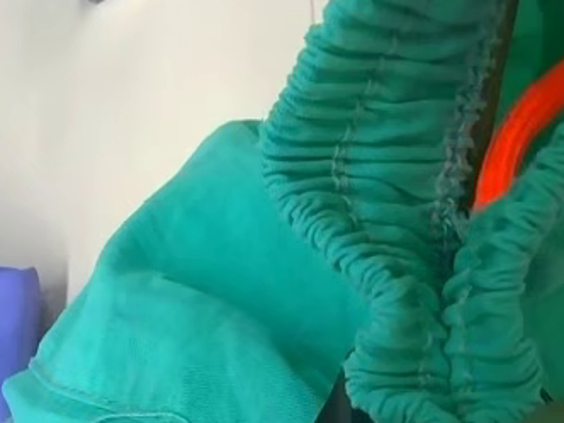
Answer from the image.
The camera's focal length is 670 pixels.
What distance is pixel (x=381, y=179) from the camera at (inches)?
3.1 in
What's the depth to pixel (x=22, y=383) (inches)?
6.4 in
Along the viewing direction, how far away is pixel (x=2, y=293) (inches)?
14.7 in
